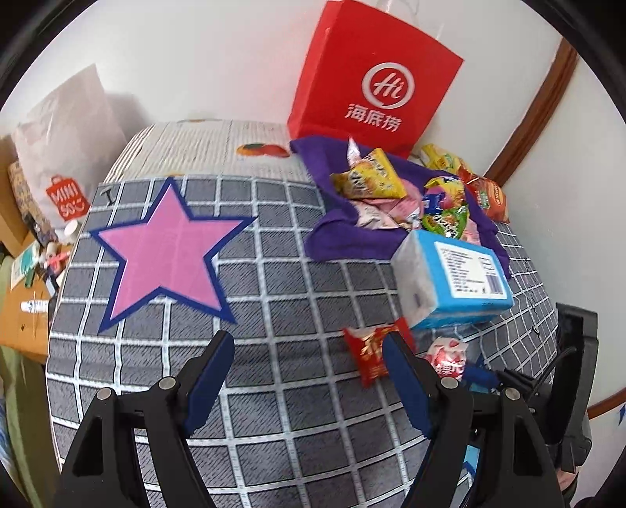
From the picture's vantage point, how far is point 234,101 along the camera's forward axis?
35.1 cm

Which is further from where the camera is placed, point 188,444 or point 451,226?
point 451,226

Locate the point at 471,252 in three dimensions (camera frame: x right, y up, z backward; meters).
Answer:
(0.193, 0.023, -0.237)

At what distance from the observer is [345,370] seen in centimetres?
18.7

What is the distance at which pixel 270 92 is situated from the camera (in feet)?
1.15

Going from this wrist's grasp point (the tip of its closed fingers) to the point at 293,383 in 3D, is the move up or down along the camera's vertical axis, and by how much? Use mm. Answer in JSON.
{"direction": "down", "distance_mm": 52}

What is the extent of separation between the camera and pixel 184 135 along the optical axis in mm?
316

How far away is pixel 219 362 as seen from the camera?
3.61 inches

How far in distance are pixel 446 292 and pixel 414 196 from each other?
0.469ft

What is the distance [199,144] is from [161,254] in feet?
0.71

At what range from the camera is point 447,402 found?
0.06 m

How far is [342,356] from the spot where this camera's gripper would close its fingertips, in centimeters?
7.9

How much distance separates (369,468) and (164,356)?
0.18 meters

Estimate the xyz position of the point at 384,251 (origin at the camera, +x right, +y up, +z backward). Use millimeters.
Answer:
(85, 23, -259)

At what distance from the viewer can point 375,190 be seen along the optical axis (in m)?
0.26

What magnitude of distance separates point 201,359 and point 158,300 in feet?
0.41

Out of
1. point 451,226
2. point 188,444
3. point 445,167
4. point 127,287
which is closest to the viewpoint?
point 188,444

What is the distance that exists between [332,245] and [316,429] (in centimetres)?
16.9

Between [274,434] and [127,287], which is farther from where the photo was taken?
[127,287]

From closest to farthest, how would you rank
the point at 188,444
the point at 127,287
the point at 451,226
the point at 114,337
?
the point at 188,444, the point at 114,337, the point at 127,287, the point at 451,226

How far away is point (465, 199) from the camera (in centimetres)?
34.4

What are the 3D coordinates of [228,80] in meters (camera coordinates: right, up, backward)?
(-0.143, 0.343, -0.310)

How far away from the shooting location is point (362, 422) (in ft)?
0.54

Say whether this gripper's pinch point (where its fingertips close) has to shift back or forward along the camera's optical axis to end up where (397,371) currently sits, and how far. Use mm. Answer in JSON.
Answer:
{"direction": "back", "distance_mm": 37}

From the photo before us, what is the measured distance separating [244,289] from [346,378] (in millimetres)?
116

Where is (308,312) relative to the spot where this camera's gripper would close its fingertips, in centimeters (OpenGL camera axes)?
(0.0, -0.1, -7.9)
